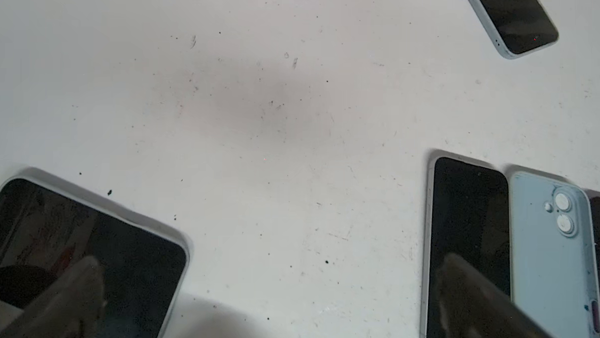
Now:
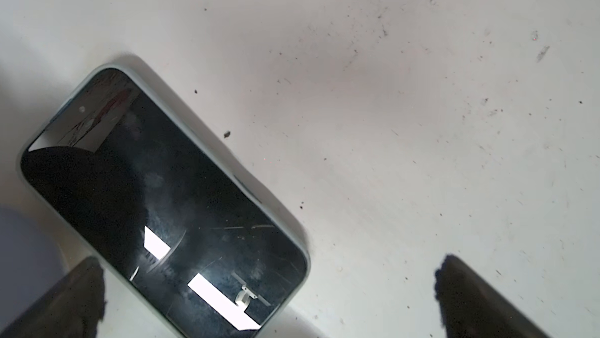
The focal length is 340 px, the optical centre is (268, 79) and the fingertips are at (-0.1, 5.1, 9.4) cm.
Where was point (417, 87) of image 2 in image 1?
[227, 111]
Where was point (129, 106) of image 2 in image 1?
[32, 199]
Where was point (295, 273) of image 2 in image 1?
[179, 263]
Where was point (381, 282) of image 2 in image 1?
[245, 246]
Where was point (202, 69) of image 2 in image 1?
[82, 157]
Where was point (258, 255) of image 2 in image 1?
[150, 263]
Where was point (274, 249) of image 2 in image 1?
[160, 253]
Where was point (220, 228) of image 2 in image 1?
[118, 256]
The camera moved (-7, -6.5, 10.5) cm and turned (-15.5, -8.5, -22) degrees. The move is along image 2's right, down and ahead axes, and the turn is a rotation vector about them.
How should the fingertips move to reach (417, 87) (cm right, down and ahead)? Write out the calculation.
In image 1: (227, 111)
Lens distortion: small
With the camera's turn undone = (227, 111) rotated by (15.5, 8.5, 22) degrees = (285, 12)
Parallax in x = 285 - 417 = -132 px
Pixels from centre = 285 - 268 = 17 px
Depth = (focal length * move right - pixels from centre * move ahead) / parallax = (340 * (-7) - 17 * 10.5) / (-132) = (-2380 - 178.5) / (-132) = -2558.5 / (-132) = 19.4 cm
Right of the camera = (x - centre x) * depth / focal length = (417 - 268) * 19.4 / 340 = 8.5 cm
Down from the camera = (y - centre y) * depth / focal length = (87 - 79) * 19.4 / 340 = 0.5 cm
Offset = (right, down, depth) - fingertips = (8.5, 0.5, 19.4) - (-0.1, 5.1, 9.4) = (8.6, -4.6, 10.0) cm
Would the fingertips close on that exact spot? no
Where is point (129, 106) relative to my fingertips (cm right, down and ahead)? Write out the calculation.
In image 1: (32, 199)
Lens distortion: small, but non-square pixels can throw off triangulation
Depth by eye ≈ 17.4 cm
Right of the camera = (x - centre x) * depth / focal length = (129 - 268) * 17.4 / 340 = -7.1 cm
Down from the camera = (y - centre y) * depth / focal length = (106 - 79) * 17.4 / 340 = 1.4 cm
Offset = (right, down, depth) - fingertips = (-7.1, 1.4, 17.4) - (-0.1, 5.1, 9.4) = (-7.0, -3.7, 8.0) cm
Would the fingertips close on that exact spot? no
